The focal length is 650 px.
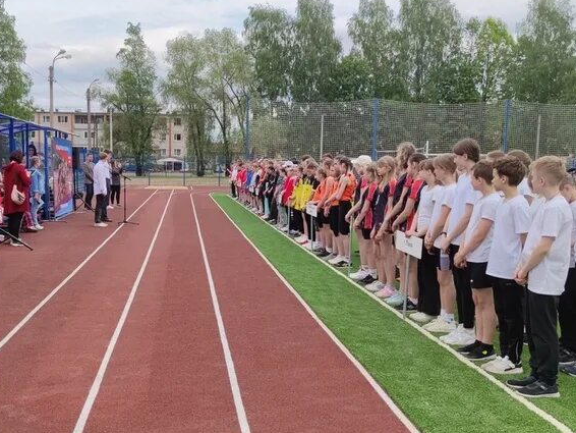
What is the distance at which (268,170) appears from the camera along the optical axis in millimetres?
20510

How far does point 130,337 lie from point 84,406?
189 cm

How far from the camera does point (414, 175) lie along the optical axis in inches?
318

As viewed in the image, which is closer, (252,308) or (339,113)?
(252,308)

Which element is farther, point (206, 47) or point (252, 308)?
point (206, 47)

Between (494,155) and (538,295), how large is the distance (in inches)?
63.3

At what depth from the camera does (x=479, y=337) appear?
6261mm

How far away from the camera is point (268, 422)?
449 centimetres

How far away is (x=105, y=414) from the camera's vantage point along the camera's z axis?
14.6 ft

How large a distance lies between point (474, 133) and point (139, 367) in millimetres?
19544

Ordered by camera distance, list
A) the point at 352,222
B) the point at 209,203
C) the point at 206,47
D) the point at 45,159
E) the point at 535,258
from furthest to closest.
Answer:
the point at 206,47 → the point at 209,203 → the point at 45,159 → the point at 352,222 → the point at 535,258

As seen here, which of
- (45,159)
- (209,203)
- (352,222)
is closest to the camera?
(352,222)

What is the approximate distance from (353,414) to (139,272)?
623 cm

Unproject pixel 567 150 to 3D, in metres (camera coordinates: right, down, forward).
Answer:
(9.63, -2.28, 24.13)

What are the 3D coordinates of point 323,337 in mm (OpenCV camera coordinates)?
(356, 1259, 6772)

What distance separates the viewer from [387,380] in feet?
17.8

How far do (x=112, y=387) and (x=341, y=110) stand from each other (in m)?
18.8

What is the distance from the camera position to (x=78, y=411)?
448 centimetres

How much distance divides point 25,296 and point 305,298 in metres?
3.70

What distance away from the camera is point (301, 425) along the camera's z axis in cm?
448

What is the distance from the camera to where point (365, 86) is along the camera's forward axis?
64793 millimetres

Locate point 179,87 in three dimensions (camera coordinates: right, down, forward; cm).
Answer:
(-1058, -1257, 6267)

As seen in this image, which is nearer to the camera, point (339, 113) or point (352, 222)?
point (352, 222)
